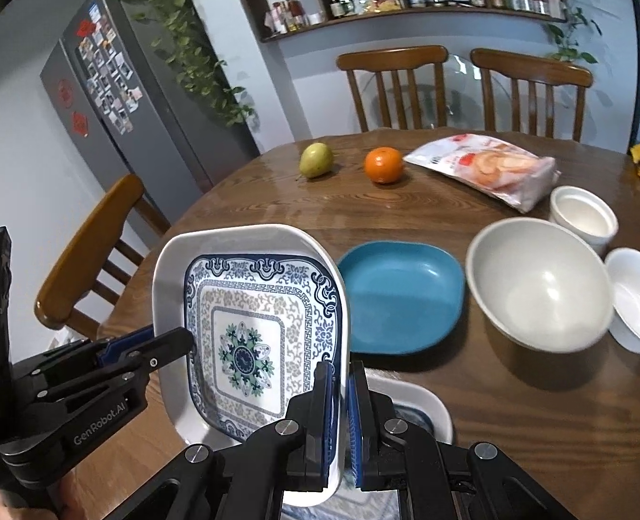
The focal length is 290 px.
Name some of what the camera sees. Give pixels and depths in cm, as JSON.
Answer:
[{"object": "plain teal dish", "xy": [403, 297], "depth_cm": 27.9}, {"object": "square plate", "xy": [254, 330], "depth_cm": 15.2}, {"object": "pale grey bowl", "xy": [539, 283], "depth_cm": 23.0}, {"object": "orange mandarin", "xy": [383, 164], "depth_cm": 40.6}]

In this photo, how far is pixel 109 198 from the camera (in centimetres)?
55.3

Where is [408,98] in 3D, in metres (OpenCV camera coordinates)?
(0.362, -0.701, 1.074)

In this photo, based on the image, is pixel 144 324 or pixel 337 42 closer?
pixel 144 324

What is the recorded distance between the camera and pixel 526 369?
19.2 centimetres

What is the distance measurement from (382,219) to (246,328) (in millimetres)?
270

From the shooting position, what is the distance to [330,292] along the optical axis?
0.130 metres

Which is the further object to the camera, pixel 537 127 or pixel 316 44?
pixel 316 44

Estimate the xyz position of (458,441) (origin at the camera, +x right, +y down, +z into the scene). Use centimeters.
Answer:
(10.6, 13.7, 17.5)

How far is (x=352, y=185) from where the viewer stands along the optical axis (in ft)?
1.505

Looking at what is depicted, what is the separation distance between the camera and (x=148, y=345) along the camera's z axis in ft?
0.480

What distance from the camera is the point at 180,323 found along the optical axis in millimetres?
185

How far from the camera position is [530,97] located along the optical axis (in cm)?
69.9

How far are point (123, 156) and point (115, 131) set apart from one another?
0.539 ft

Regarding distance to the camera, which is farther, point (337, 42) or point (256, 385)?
point (337, 42)

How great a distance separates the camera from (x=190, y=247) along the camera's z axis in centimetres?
17.2

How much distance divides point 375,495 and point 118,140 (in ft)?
5.224

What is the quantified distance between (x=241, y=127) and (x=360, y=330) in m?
1.436
